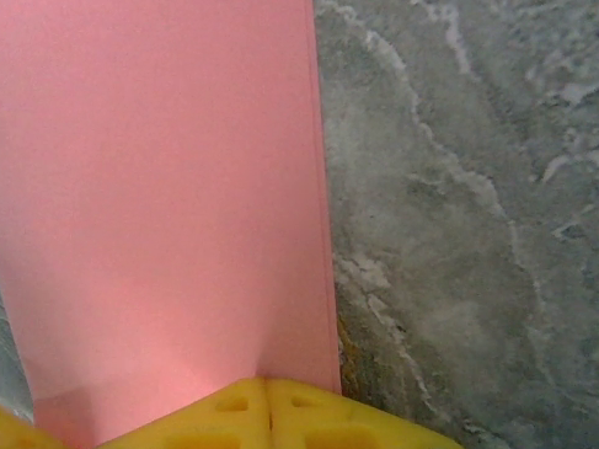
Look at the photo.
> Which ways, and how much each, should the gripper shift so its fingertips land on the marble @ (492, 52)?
Right by 2.4 centimetres, up by 6.6 centimetres and back by 1.3 centimetres
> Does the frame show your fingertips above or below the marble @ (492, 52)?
Below
